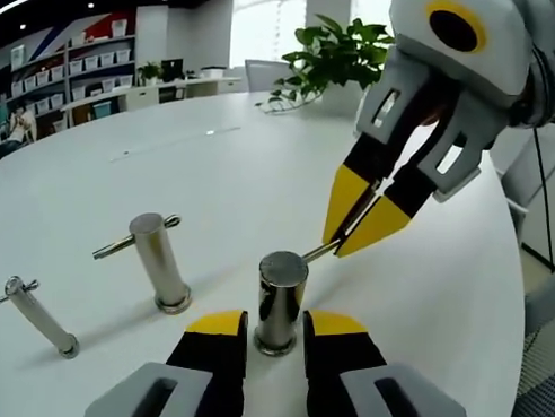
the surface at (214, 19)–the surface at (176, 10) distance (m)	1.14
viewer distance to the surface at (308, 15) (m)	2.20
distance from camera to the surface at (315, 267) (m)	0.18
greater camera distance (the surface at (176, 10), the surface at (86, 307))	surface at (176, 10)
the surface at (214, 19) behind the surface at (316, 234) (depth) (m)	3.28
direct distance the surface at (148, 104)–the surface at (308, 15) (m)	2.18
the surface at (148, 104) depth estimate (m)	2.21
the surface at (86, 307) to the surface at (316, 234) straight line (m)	0.20
